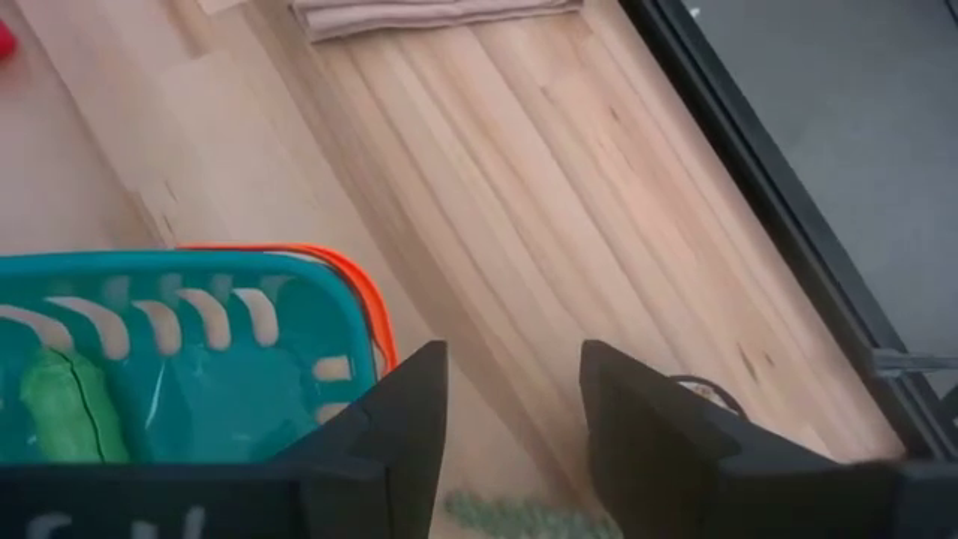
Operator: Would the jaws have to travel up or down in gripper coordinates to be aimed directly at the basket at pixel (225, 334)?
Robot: Down.
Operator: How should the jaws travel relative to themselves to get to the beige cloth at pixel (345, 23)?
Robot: Left: 98 mm, then up: 98 mm, then forward: 262 mm.
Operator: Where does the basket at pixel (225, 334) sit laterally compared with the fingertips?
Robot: Left: 156 mm.
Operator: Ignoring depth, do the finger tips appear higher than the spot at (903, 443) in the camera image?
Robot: Yes.
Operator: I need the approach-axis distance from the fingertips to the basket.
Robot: 153 mm.
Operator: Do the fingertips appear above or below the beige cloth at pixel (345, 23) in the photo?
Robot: Below.
